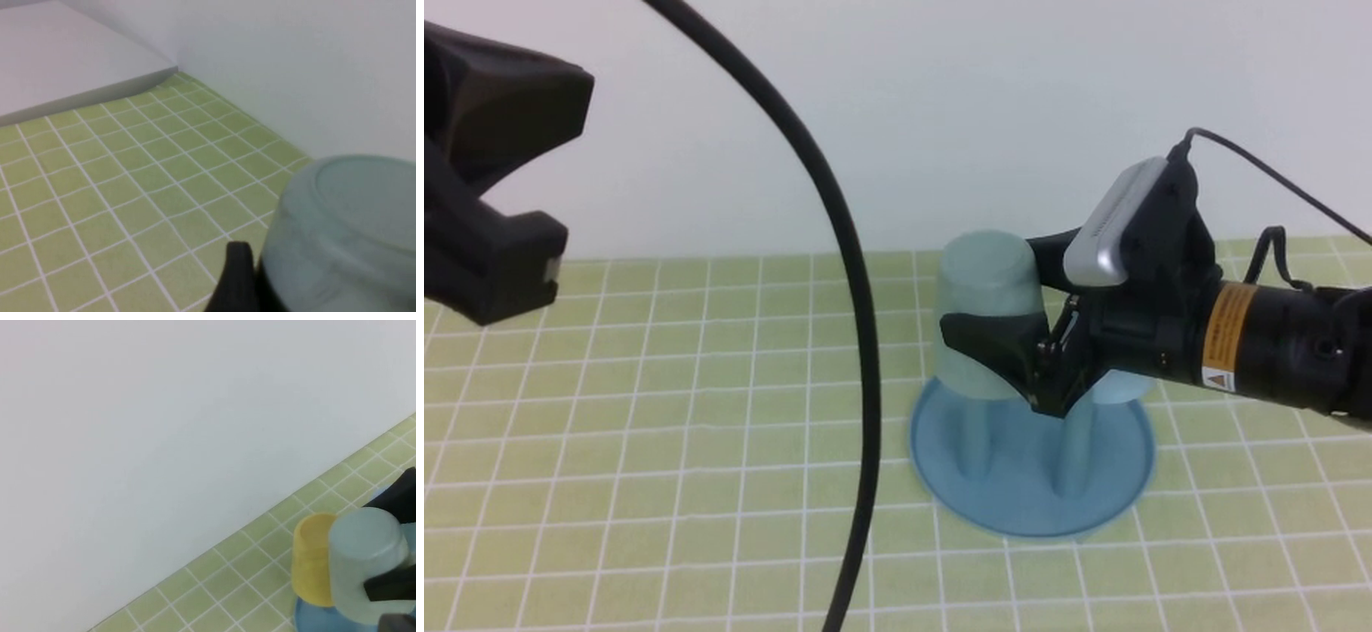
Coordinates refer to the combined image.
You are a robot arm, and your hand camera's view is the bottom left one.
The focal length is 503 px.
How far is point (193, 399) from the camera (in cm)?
49.8
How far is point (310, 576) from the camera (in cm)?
50.7
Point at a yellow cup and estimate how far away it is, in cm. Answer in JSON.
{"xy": [312, 557], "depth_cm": 49.1}
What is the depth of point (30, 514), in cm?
46.6
